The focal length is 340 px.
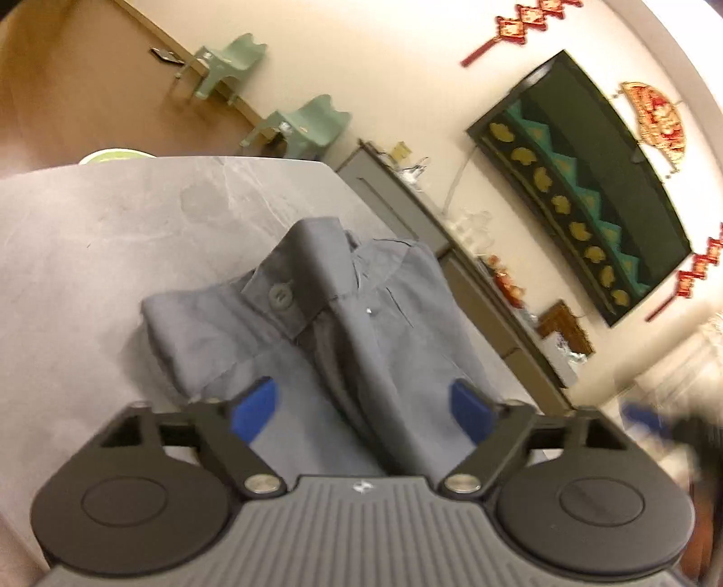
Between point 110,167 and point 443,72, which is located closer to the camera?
point 110,167

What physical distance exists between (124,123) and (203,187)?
47.25 inches

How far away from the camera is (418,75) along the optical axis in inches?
60.60

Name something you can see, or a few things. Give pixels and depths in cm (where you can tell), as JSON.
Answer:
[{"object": "grey shirt", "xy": [316, 342]}, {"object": "grey table", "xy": [91, 252], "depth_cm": 14.3}, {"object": "grey button", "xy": [280, 296]}, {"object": "dark wall panel", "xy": [583, 180], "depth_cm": 147.7}]

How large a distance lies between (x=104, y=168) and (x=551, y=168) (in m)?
1.900

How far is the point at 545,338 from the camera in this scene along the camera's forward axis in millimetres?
1893

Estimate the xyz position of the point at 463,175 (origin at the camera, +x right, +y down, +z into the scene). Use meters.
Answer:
(0.549, -0.746, 1.711)

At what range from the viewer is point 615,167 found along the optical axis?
1393 mm

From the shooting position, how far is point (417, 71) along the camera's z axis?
1.533m

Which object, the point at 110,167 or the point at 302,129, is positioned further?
the point at 302,129

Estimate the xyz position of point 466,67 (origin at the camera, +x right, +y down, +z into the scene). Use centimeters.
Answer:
(57.1, -135.0, 146.7)

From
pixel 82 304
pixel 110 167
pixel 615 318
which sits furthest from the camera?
pixel 615 318

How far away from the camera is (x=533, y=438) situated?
81mm

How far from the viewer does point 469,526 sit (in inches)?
2.04

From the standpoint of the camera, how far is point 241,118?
177.4 cm

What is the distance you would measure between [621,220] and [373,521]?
2132 millimetres

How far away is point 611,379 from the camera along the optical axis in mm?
1929

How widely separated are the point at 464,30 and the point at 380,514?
2.175m
